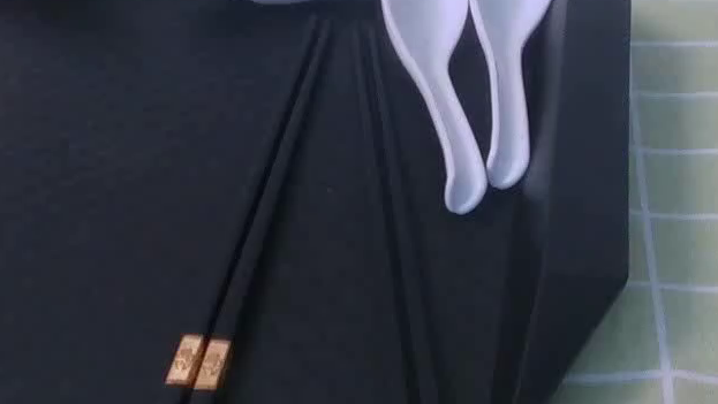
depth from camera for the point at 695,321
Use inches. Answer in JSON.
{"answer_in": 12.6}

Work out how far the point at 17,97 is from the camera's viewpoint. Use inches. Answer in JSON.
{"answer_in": 17.4}

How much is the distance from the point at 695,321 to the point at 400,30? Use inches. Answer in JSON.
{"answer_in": 6.7}

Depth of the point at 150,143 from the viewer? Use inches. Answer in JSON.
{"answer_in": 16.2}

